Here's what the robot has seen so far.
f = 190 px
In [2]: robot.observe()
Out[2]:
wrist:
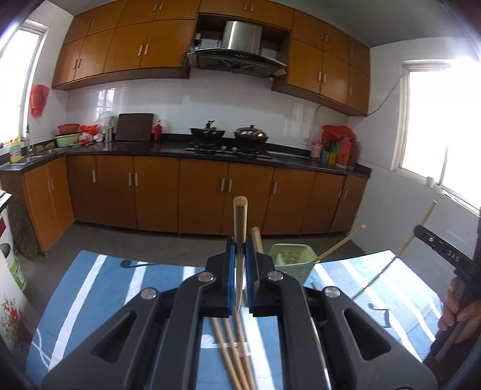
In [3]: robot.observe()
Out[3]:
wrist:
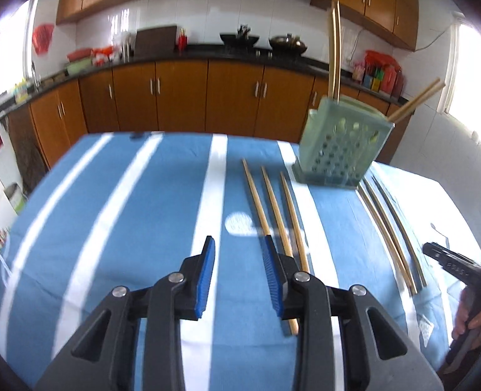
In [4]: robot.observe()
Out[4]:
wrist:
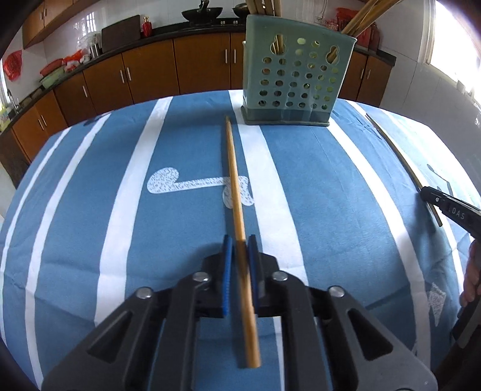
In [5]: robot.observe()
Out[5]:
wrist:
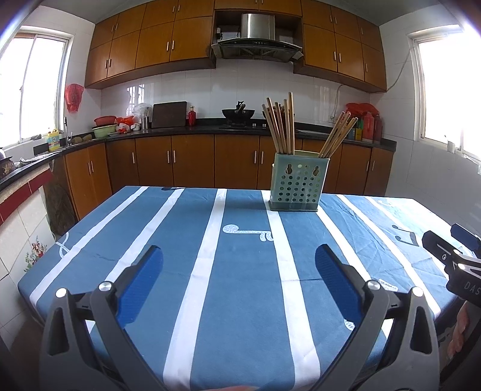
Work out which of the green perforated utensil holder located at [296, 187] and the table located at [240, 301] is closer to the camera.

The table

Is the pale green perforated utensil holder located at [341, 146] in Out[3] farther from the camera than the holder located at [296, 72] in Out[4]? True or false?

True

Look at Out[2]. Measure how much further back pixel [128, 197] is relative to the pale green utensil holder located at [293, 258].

Roughly 1.0 metres

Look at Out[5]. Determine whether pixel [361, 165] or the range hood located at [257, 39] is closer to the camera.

The range hood located at [257, 39]

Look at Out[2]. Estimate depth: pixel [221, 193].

Roughly 1.5 metres

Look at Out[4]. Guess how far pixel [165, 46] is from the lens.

Roughly 0.9 metres

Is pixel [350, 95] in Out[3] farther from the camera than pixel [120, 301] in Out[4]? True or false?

True

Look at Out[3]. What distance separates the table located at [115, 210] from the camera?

Roughly 0.2 metres

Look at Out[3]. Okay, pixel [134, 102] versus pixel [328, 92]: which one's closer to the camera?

Pixel [328, 92]

